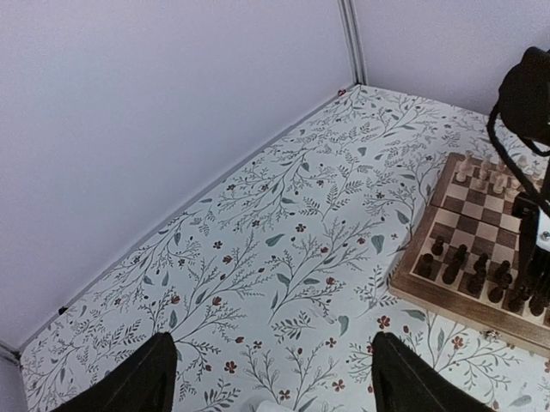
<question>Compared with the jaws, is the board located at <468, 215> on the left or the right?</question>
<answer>right</answer>
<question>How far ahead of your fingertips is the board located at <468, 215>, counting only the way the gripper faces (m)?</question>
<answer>0.248</answer>
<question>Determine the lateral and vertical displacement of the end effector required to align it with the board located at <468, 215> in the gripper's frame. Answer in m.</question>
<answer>right 0.276, down 0.081</answer>
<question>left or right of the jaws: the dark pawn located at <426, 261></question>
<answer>right</answer>
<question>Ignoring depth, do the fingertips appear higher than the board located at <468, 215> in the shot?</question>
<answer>no</answer>
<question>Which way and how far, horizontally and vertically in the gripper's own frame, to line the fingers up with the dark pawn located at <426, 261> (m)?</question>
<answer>right 0.181, down 0.109</answer>
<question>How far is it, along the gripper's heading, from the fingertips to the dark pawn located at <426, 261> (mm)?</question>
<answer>187</answer>
